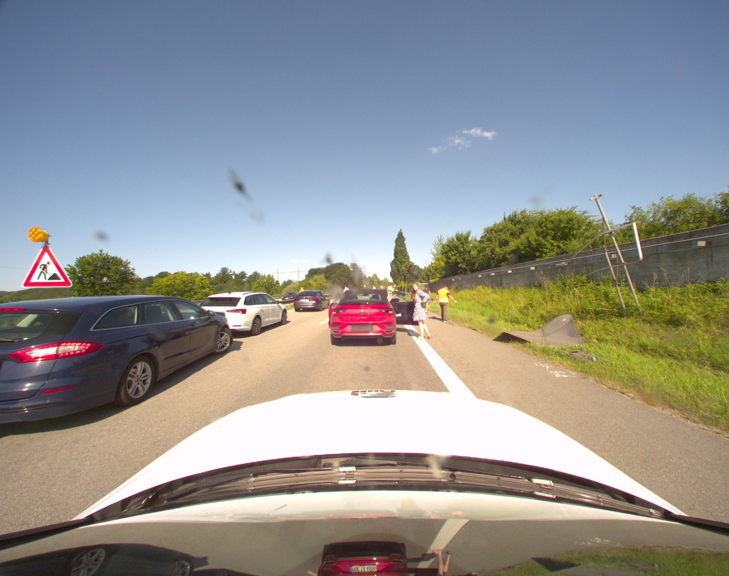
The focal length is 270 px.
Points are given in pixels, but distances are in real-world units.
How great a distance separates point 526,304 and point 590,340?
4846 millimetres

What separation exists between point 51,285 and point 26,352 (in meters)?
5.71

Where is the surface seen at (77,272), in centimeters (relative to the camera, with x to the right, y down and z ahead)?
(-3144, -152, 2933)

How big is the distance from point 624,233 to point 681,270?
528cm

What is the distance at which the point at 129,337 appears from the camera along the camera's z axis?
3649 millimetres

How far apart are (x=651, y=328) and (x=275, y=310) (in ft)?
37.7

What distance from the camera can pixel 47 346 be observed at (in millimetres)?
2784

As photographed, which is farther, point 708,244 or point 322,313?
point 322,313

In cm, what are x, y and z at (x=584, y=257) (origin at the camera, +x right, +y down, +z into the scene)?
(860, -115, 1092)

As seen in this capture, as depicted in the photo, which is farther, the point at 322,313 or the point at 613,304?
the point at 322,313

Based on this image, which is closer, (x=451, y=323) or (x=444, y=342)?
(x=444, y=342)

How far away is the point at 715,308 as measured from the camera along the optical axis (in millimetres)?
6041

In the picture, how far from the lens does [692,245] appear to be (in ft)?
23.5

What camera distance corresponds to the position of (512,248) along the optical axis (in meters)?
18.3

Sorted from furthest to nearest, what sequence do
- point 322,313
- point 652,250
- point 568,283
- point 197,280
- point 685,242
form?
point 197,280 > point 322,313 > point 568,283 > point 652,250 > point 685,242

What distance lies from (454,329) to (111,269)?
38.7 meters

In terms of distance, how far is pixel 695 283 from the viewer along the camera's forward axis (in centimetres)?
737

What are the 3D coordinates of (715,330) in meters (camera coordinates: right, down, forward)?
(7.19, 0.90, 5.67)

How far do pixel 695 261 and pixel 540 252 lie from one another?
9.17 meters

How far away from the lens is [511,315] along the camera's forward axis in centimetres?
1206

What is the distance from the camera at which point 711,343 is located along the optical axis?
5425mm

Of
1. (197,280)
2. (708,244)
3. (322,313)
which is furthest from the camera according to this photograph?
(197,280)

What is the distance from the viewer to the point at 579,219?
14.8 metres
